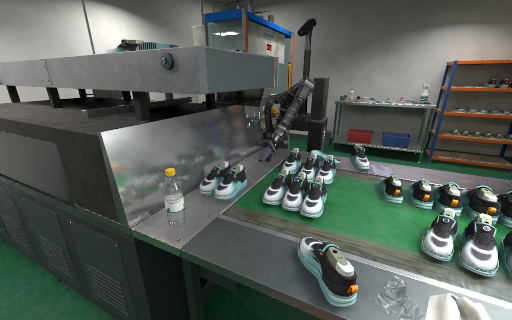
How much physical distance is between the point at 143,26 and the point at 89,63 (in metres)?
2.829

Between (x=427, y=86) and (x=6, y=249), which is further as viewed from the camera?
(x=427, y=86)

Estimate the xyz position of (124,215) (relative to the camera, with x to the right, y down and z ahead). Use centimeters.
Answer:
(-47.3, 19.9, 83.7)

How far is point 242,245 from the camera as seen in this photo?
2.486 feet

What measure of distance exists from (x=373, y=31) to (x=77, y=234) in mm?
4695

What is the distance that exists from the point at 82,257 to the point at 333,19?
4741 mm

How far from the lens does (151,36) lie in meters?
3.403

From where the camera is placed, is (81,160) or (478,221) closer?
(478,221)

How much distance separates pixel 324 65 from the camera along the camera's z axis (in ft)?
14.442

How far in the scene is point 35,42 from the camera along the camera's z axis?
229.3cm

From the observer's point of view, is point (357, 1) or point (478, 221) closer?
point (478, 221)

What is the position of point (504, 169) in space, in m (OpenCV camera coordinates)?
(3.663, 0.140, 3.433)

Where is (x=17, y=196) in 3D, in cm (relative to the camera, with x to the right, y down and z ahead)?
(-138.2, 21.1, 134.9)

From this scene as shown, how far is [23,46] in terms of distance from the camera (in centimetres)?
222.2

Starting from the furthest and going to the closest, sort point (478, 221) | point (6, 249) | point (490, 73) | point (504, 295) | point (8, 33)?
point (490, 73)
point (8, 33)
point (6, 249)
point (478, 221)
point (504, 295)

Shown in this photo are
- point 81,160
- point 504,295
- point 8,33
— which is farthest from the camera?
point 8,33

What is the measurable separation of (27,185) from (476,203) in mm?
2106

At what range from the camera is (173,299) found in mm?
1141

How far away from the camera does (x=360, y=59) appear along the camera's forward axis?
161.76 inches

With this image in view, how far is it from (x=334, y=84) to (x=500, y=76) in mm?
2320

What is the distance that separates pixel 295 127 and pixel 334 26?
10.765ft

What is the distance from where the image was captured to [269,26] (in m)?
2.484

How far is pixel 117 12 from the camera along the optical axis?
9.622 ft
